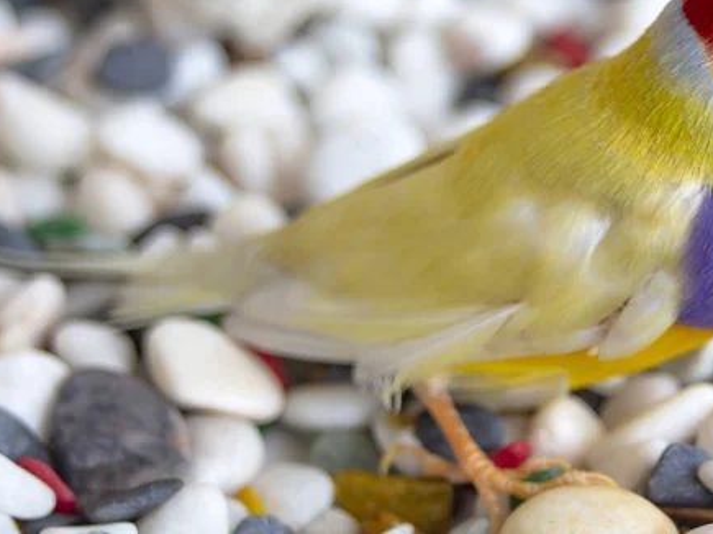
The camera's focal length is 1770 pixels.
Along the camera's viewing axis, the white pebble @ (210, 372) is 21.6 cm out.
The range from the camera to the red pebble @ (51, 482) is 19.7 cm.
The distance from the camera to the small white stone @ (664, 420) comes out to 20.3 cm.
From where the picture was taken, the gray pebble @ (115, 434) is about 20.4 cm away.
The distance from the small white stone @ (664, 420) to the red pebble @ (51, 482) is 7.0 cm.
